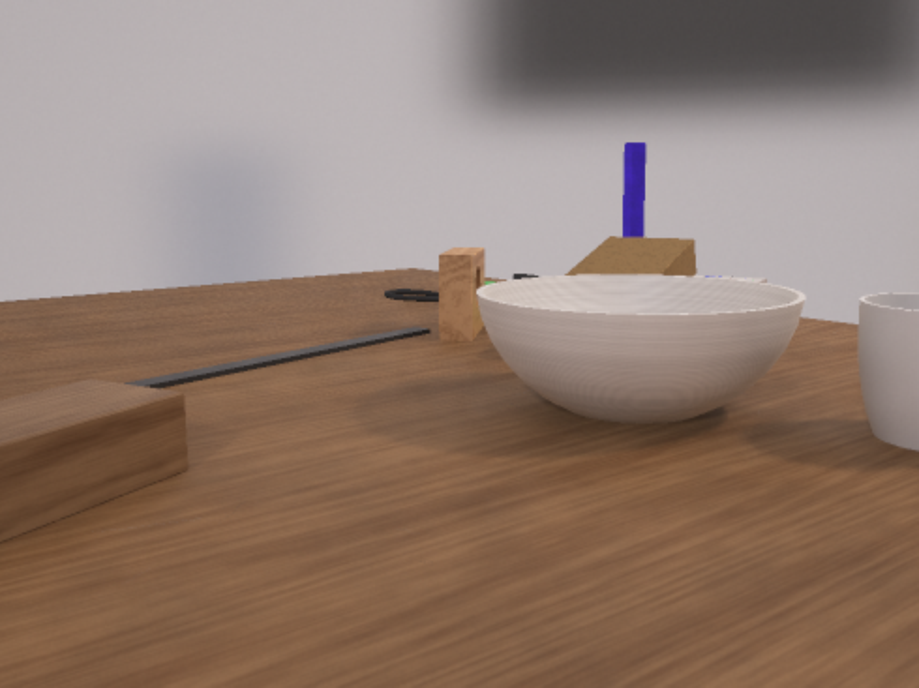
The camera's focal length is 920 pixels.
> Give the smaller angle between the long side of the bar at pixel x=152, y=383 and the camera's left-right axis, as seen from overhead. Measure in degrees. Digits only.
51
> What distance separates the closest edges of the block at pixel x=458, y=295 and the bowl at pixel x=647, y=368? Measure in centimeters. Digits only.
11.9
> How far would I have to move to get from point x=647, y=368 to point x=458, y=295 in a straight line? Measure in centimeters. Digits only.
26.0
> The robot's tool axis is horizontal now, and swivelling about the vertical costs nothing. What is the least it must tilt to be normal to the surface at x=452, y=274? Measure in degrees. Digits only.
0
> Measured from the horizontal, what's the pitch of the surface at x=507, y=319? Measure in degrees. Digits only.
78
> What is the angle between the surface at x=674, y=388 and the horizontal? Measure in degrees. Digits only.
52
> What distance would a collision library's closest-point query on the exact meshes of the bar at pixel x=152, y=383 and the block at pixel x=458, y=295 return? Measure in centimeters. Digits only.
1.1
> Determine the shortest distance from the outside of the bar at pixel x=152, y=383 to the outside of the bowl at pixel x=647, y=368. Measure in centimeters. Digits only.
14.7
